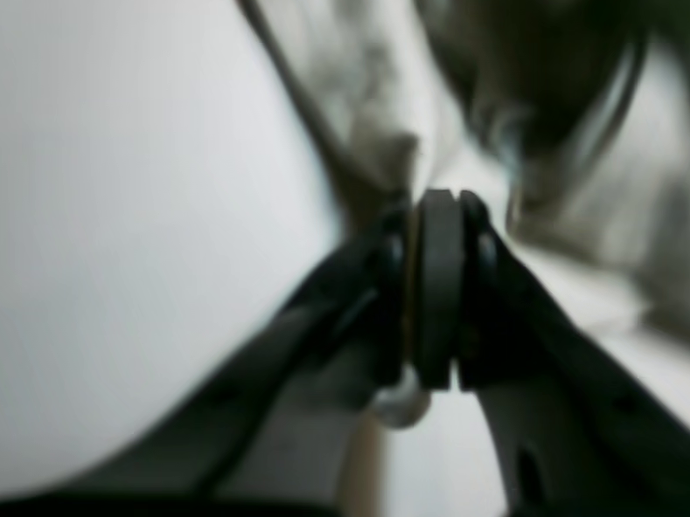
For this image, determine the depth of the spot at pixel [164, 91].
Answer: 14.1 cm.
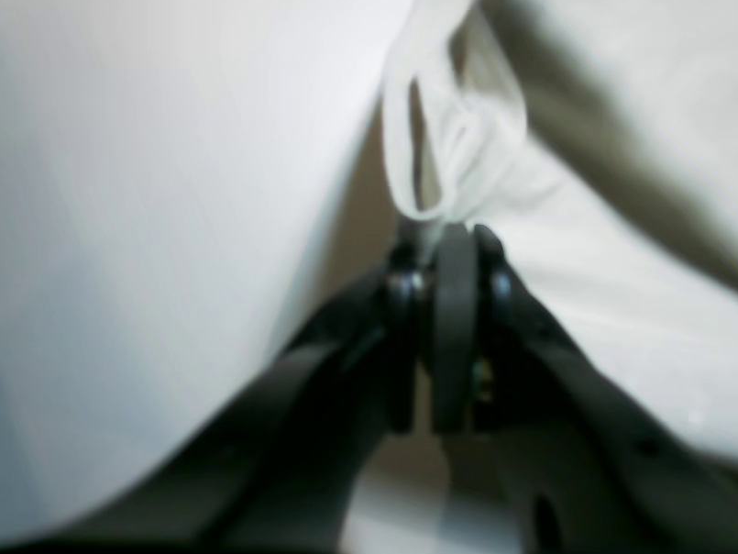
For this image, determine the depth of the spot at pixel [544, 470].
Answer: 7.6 cm.
